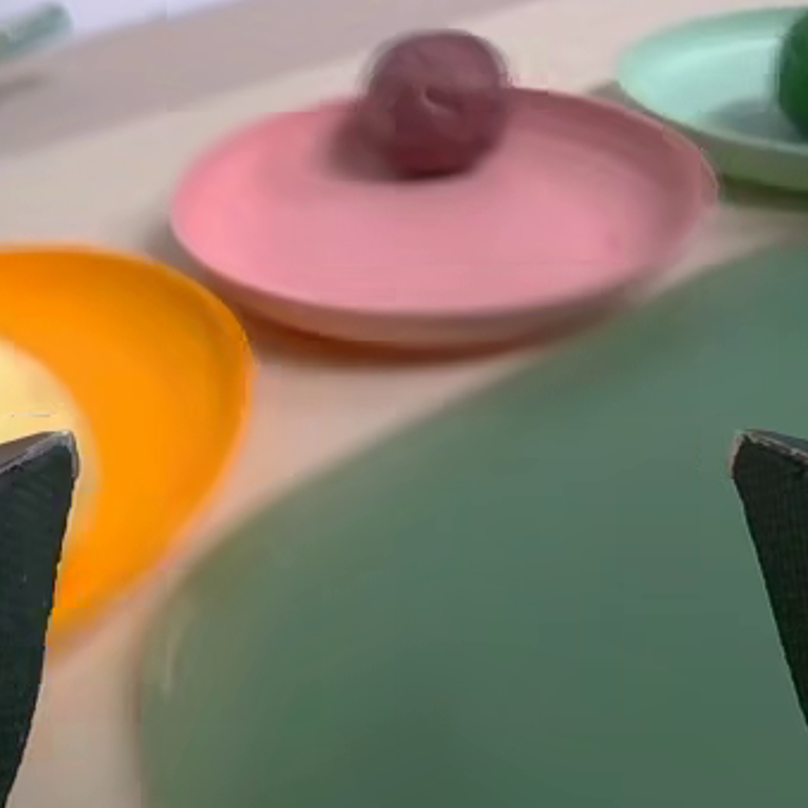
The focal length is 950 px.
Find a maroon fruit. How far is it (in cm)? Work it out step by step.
Pixel: (432, 110)
Edges: (361, 103), (508, 103)
Span in pixels = 508 - 361 = 147 px
Actual span ≈ 6.0 cm
Distance from the camera = focal length * actual span / span in pixels = 950 * 6.0 / 147 = 38.8 cm
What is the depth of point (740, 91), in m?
0.44
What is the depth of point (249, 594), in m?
0.22
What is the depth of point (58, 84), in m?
0.58
